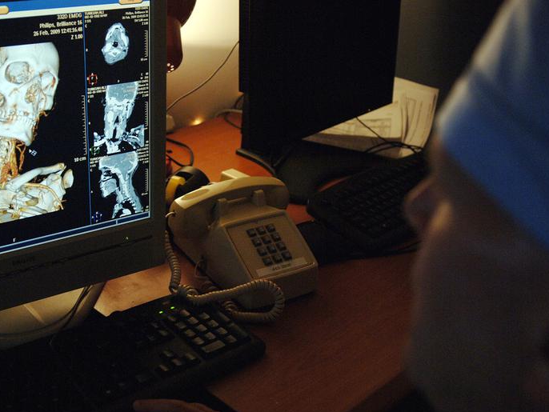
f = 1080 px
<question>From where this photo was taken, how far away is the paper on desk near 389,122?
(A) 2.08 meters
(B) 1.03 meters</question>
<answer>(A) 2.08 meters</answer>
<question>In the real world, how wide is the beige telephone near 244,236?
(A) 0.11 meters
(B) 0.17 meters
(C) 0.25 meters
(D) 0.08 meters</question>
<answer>(B) 0.17 meters</answer>
